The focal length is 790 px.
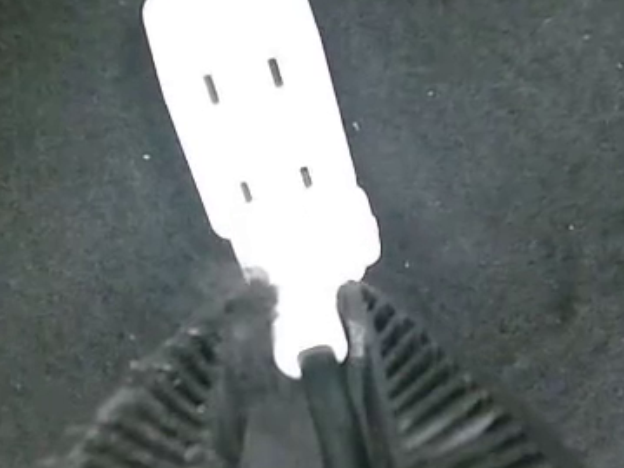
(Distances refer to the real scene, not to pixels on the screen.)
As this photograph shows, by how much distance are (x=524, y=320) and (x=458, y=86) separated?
6.0cm

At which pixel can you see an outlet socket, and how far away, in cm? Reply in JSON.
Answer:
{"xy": [261, 119], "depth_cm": 14.1}

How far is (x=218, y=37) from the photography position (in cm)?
13.7

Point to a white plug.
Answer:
[308, 336]

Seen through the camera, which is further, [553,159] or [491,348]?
[491,348]

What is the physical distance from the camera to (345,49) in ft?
0.506

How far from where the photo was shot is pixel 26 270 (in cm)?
17.4

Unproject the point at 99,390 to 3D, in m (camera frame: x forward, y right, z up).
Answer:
(0.188, -0.049, -0.036)

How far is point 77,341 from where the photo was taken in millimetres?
182

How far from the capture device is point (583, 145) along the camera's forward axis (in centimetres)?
16.4

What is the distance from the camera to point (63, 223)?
0.169 meters

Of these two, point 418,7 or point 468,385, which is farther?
point 418,7

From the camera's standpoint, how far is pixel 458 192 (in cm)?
16.8

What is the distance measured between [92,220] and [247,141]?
0.151 ft

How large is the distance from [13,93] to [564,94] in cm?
11.0

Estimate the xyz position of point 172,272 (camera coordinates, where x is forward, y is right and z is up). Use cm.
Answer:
(17.5, -3.0, -0.8)

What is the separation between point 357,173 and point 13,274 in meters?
0.077

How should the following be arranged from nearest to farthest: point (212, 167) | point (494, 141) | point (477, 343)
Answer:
1. point (212, 167)
2. point (494, 141)
3. point (477, 343)

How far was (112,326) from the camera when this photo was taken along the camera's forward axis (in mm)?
181
